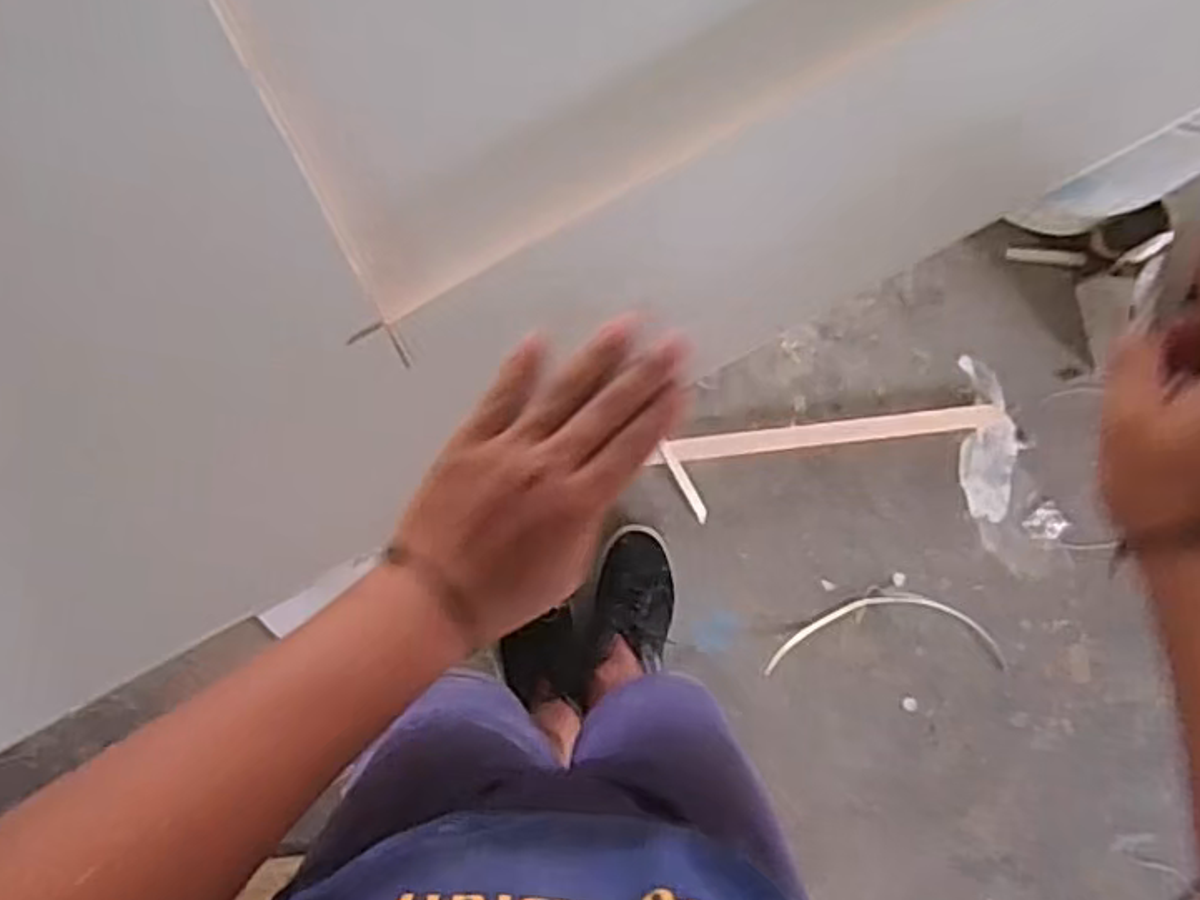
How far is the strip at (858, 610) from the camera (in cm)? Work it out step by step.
Opposite edges: (762, 669), (1004, 660)
Physical span ≈ 32.9 cm
Span in the image = √((1004 - 762)² + (669 - 660)²) = 242 px
Focal length ≈ 940 px
Distance from the camera = focal length × physical span / span in the image = 940 × 32.9 / 242 = 127.8 cm
